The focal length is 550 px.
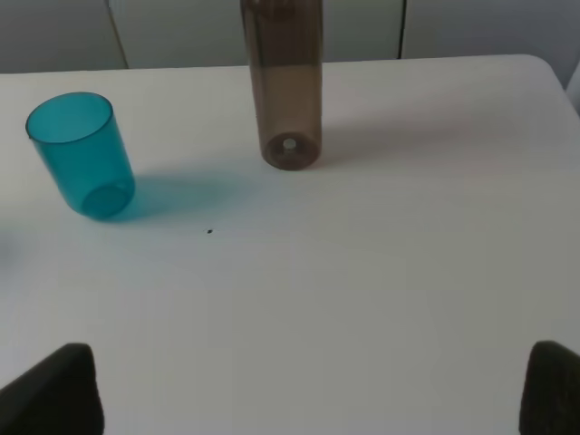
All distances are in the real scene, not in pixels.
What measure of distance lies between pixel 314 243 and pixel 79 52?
53.9cm

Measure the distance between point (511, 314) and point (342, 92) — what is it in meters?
0.301

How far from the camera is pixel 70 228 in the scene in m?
0.481

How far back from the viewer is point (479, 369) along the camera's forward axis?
0.389m

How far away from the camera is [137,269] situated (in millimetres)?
449

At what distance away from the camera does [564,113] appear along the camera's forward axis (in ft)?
1.876

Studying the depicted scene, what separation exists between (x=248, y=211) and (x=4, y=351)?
0.215 meters

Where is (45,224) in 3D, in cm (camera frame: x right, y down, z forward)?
(-21.4, 0.5, 48.4)

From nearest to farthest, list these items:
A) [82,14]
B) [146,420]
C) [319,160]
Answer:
[146,420], [319,160], [82,14]

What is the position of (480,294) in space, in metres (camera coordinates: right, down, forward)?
(0.146, 0.058, 0.429)

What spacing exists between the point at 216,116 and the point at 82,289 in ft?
0.761

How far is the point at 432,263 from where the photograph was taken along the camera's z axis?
44.8cm

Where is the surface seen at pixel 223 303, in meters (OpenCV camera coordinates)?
(-0.053, 0.065, 0.426)

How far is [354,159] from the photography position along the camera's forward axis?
530 mm

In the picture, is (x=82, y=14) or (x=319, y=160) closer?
(x=319, y=160)

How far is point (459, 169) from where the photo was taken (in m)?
0.519

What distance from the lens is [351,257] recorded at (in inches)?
17.81

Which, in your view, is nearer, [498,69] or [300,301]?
[300,301]

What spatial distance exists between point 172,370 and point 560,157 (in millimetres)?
401

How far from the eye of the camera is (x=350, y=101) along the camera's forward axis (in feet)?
1.945

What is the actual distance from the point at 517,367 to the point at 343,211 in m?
0.185

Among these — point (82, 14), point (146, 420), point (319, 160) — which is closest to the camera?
point (146, 420)

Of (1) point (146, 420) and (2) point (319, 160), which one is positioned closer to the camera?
(1) point (146, 420)
